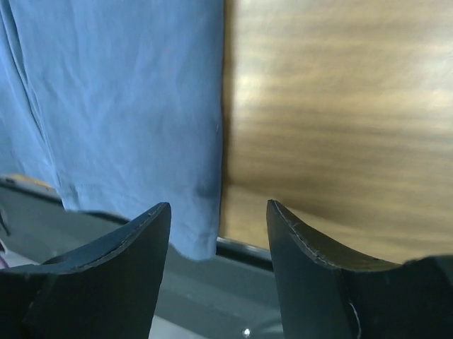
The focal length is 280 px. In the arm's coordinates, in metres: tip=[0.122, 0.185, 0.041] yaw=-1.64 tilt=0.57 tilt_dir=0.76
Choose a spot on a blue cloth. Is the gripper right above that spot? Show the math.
Blue cloth: at (110, 82)
Spot straight below the gripper: (233, 189)
Offset right in the image ≈ -0.073 m
Offset up in the image ≈ 0.058 m
Image right, in the arm's axes = (cos(yaw), sin(yaw)) = (cos(-1.64), sin(-1.64)) = (-0.069, -0.998)
Image up, in the arm's axes = (-sin(yaw), cos(yaw)) = (0.998, -0.069)
Move = offset right · image right + offset up · image up = -0.073 · (-0.069, -0.998) + 0.058 · (0.998, -0.069) = (0.063, 0.069) m
Target = tip + move = (0.122, 0.185) + (0.063, 0.069) = (0.185, 0.254) m
Length of the move = √(0.063² + 0.069²) = 0.093 m
Lined up (within 0.02 m)? 0.093 ≥ 0.02, so no
